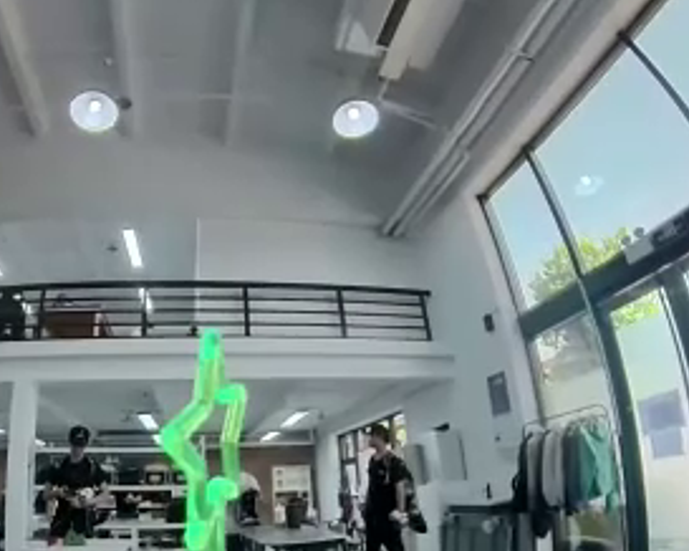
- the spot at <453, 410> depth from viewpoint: 518.7 centimeters
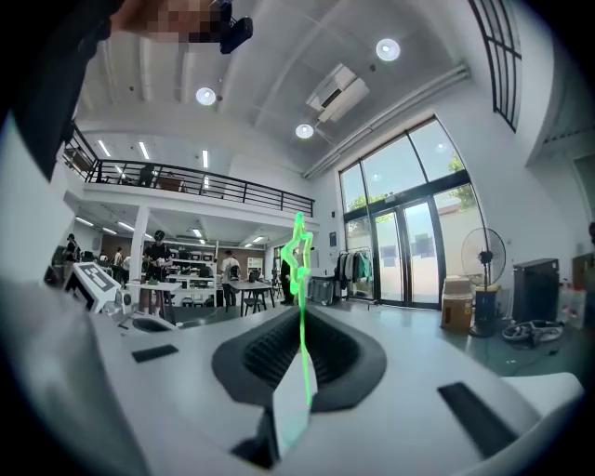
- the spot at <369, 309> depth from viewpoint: 305.0 centimeters
